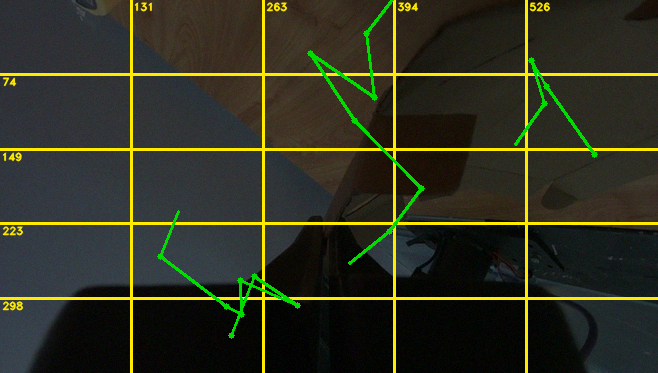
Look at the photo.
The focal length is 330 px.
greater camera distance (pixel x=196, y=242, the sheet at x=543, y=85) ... Pixel x=196, y=242
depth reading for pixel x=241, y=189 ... 60 centimetres
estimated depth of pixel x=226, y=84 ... 45 centimetres
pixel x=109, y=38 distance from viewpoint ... 52 centimetres
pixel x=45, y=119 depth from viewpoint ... 48 centimetres
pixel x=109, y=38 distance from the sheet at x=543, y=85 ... 59 centimetres
